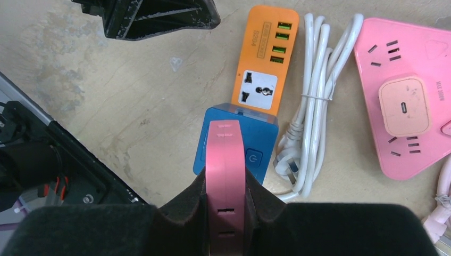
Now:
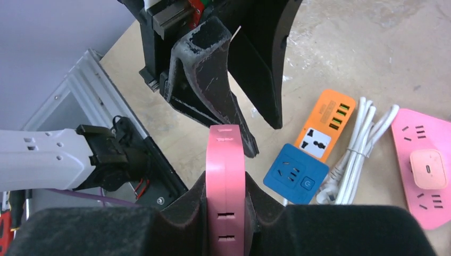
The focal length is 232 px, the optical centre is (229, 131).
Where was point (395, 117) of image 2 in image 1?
[358, 34]
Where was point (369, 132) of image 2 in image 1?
[326, 63]
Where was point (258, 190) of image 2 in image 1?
on the gripper
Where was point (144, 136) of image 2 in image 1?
[47, 121]
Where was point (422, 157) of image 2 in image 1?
[395, 92]
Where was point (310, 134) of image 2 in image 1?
[248, 80]
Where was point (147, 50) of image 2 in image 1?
moved
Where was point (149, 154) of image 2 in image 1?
[58, 144]
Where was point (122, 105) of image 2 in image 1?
[5, 86]
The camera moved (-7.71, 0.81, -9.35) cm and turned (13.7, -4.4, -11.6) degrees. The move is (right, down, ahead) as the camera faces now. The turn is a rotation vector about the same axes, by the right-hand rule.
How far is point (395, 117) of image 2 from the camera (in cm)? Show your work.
Same point in image 1: (358, 34)
Lens distortion: small
Without the rotation = (358, 34) rotated by (-13.7, 4.4, 11.6) degrees = (386, 120)
Parallax in x = 386 - 395 = -9 px, too small to triangulate
Depth: about 30.0 cm
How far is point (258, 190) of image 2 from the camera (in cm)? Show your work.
Same point in image 1: it moves with the camera, so can't triangulate
Depth: about 9.9 cm
